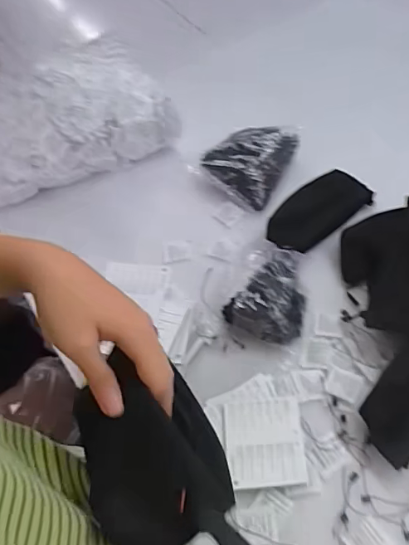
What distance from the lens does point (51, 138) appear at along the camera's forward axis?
773 mm

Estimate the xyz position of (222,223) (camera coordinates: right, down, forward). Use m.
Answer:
(0.033, -0.081, 0.768)

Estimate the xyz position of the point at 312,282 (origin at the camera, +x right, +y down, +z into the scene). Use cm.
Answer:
(16.2, 1.4, 67.8)

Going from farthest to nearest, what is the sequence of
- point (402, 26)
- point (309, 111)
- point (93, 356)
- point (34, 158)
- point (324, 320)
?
point (309, 111) > point (402, 26) > point (34, 158) > point (324, 320) > point (93, 356)

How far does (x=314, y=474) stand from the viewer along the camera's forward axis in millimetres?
530

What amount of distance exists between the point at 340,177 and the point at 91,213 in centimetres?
43.8

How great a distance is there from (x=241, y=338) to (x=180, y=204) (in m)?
0.299

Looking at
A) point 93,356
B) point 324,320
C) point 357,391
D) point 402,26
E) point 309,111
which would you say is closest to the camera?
point 93,356

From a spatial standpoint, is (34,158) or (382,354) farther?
(34,158)

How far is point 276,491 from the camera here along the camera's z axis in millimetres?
521

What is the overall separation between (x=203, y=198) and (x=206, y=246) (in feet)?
0.392

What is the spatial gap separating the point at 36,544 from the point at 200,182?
628 millimetres

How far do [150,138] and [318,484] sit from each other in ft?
2.006

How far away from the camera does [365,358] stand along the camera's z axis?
0.591 m

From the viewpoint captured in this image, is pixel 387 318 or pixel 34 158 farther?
pixel 34 158

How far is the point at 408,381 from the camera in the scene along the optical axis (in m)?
0.551

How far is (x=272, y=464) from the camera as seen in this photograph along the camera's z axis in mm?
529

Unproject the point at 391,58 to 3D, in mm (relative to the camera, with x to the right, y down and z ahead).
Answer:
(580, -660, 1379)

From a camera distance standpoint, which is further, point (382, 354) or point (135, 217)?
point (135, 217)

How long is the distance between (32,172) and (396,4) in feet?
3.379

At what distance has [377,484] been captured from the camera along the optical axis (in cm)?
51.6

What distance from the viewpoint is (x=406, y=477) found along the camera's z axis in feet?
1.689

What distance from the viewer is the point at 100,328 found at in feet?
1.086
